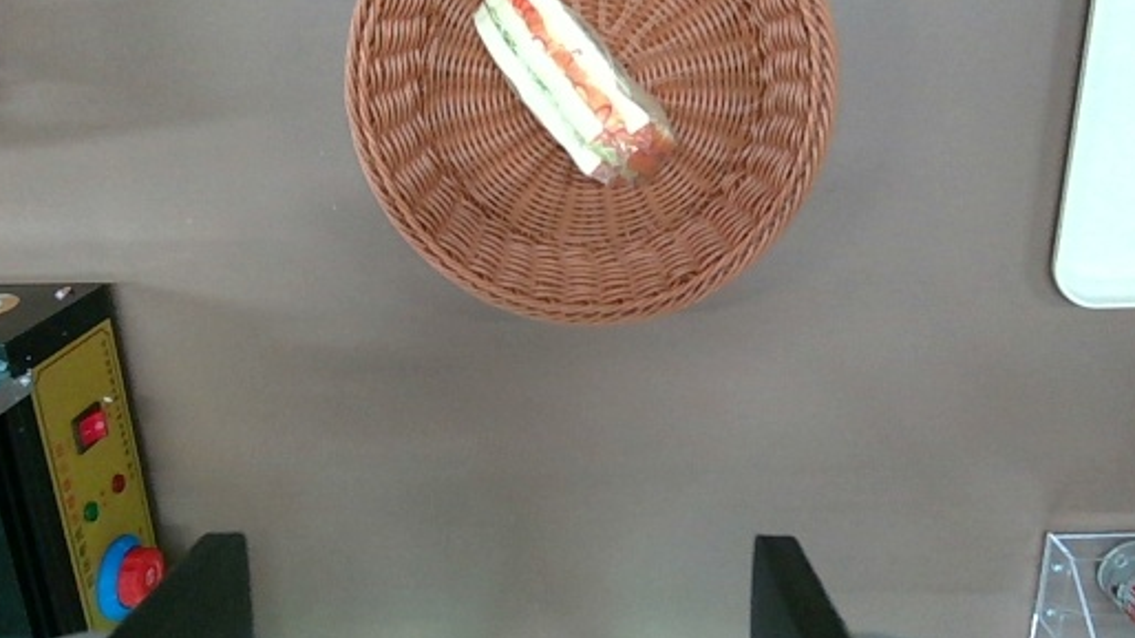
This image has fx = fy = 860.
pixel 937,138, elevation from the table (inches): 0.0
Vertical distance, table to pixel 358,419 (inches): 0.0
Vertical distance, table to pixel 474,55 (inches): 0.6
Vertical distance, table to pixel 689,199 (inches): 0.6
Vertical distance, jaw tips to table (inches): 17.2
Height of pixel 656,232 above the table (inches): 0.7
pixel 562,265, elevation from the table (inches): 1.0
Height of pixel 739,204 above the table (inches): 1.3
